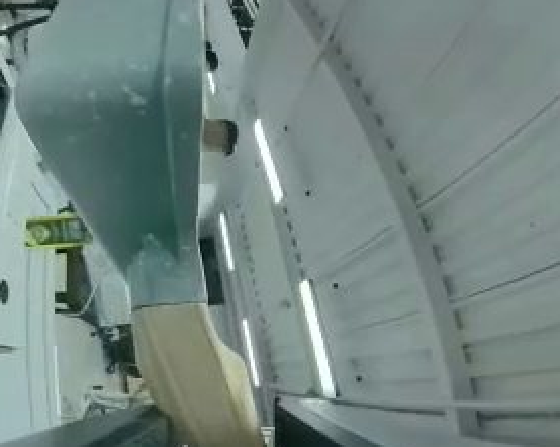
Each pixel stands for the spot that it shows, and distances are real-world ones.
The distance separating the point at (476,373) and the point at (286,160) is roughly 3.30 m.
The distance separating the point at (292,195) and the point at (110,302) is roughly 3.13 m.
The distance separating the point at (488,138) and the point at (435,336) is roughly 1.29 m.
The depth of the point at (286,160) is 4.24 m.
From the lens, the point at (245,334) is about 4.89 m away.
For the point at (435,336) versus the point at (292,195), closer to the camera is the point at (435,336).
